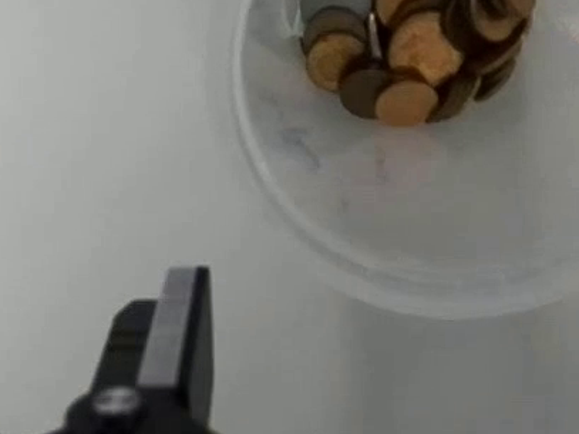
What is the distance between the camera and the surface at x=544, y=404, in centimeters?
36.3 centimeters.
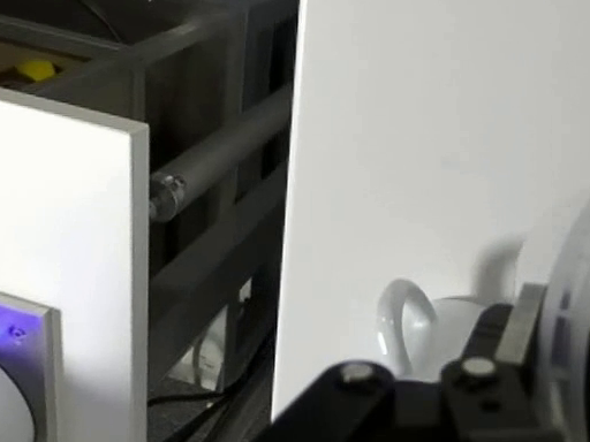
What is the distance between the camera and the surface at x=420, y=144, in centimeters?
34.9 centimeters.
